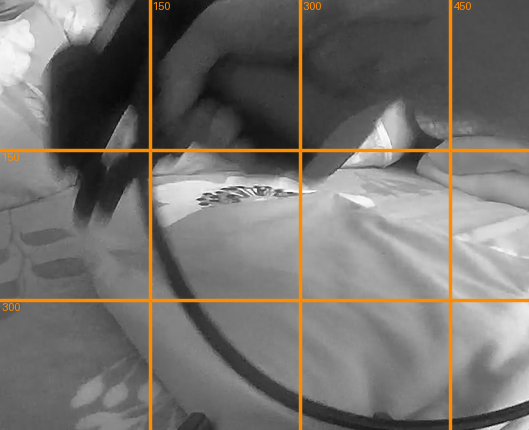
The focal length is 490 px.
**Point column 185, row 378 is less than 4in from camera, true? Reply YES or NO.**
NO

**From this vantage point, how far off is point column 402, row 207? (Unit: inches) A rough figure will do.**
21

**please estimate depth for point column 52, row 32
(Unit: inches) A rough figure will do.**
20

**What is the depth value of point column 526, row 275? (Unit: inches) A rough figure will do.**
10

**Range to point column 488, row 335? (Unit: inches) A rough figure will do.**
8

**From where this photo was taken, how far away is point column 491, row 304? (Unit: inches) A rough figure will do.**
9

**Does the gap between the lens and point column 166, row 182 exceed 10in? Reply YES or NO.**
YES

